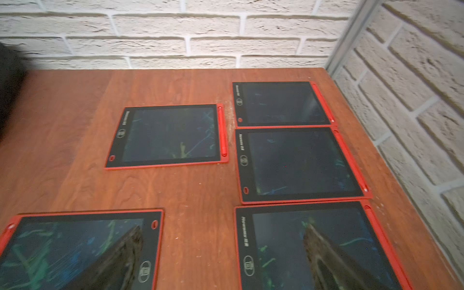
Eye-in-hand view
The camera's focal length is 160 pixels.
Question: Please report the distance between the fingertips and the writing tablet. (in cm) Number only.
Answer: 26.1

